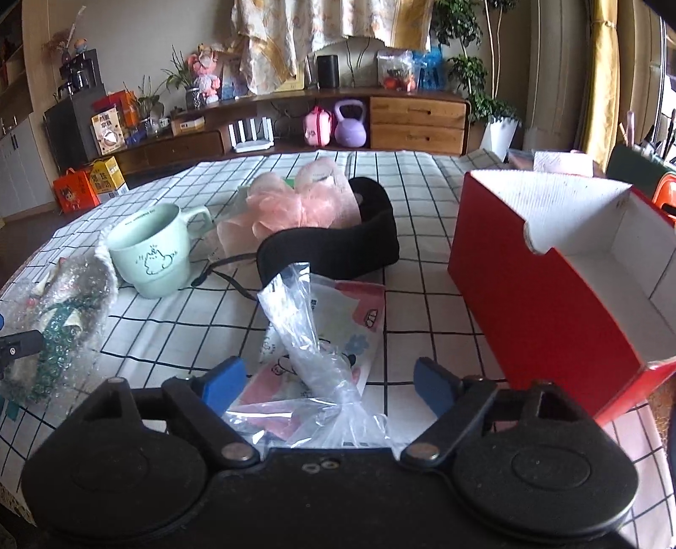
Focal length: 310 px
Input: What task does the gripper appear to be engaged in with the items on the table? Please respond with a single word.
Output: Packing
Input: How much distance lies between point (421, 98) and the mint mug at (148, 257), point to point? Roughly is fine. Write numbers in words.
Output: one hundred forty-eight centimetres
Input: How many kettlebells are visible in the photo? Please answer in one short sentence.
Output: There is one kettlebell visible.
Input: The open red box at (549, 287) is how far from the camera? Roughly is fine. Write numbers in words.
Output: fifteen centimetres
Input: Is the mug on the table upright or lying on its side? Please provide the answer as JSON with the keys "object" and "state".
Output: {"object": "mug", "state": "upright"}
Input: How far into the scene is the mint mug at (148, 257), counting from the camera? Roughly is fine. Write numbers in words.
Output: twenty-four centimetres
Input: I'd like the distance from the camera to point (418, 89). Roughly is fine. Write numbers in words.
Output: one hundred forty-two centimetres
